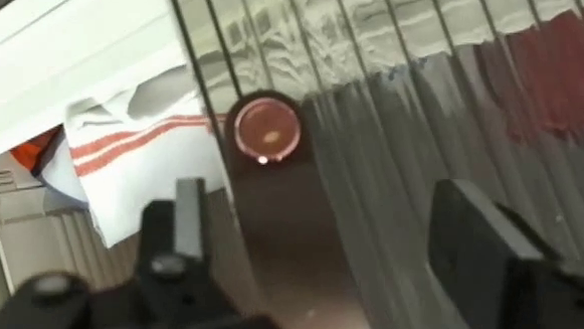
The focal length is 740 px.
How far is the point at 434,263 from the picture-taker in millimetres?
175

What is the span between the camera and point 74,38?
319mm

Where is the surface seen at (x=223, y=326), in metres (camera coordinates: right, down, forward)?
(-0.010, 0.023, 0.104)

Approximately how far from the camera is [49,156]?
452mm

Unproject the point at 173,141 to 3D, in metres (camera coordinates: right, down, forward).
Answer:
(-0.071, -0.014, 0.437)

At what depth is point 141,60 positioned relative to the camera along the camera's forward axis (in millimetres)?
319

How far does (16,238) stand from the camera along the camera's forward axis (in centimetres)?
44.7

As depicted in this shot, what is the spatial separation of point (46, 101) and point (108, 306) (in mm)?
246

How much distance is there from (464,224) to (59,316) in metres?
0.084

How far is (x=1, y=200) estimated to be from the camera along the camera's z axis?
1.451 ft

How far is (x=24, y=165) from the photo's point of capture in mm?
463

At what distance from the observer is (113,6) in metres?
0.308

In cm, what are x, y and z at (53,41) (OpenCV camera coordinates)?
(-10.9, -5.6, 32.5)

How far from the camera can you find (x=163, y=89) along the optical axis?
0.350m
